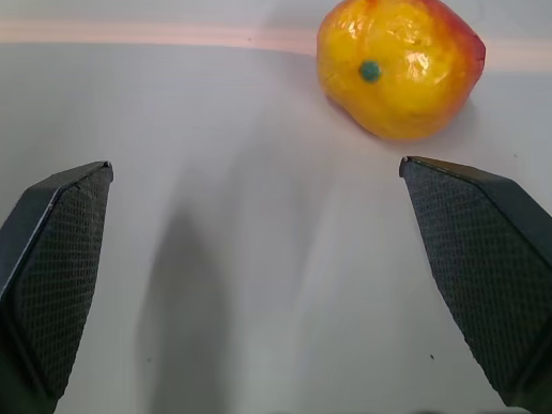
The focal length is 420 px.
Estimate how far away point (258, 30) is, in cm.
20.7
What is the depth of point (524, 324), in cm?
6.3
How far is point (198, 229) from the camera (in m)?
0.135
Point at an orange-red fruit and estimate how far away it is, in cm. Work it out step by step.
Position in the image: (400, 60)
Opposite edges: (335, 7), (457, 112)
Size in pixels = √((457 − 335)² + (112 − 7)²) = 161 px
True size ≈ 5.9 cm
Depth = focal length × true size ÷ size in pixels = 420 × 5.9 ÷ 161 = 15.4 cm
